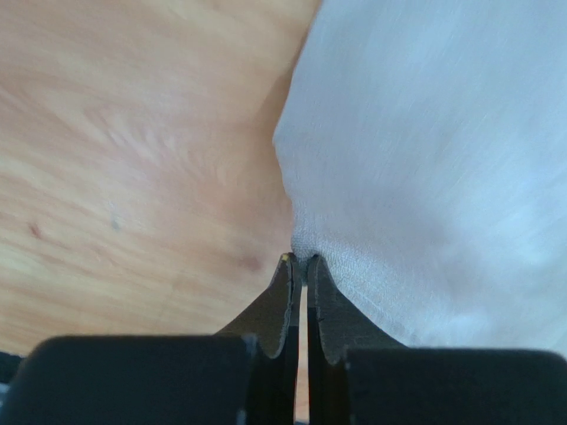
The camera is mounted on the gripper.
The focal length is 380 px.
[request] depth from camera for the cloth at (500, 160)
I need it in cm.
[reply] 25.0 centimeters.
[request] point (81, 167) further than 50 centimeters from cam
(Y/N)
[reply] N.
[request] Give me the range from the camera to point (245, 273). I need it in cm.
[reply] 27.2 centimeters.
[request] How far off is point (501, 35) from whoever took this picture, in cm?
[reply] 22.5 centimeters.
